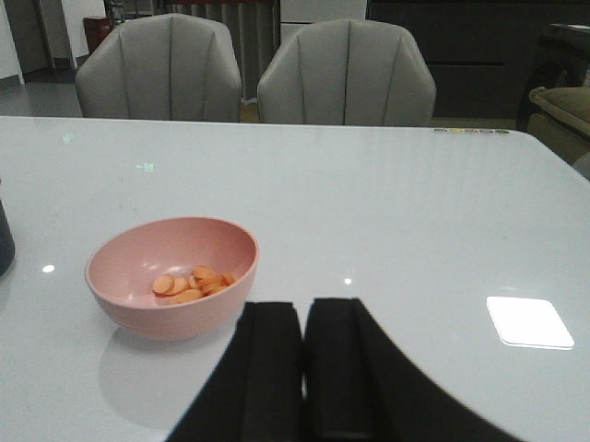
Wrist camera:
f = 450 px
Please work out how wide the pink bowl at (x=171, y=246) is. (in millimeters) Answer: 123 millimeters
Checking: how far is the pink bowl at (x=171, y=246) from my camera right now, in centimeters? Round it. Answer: 42 centimeters
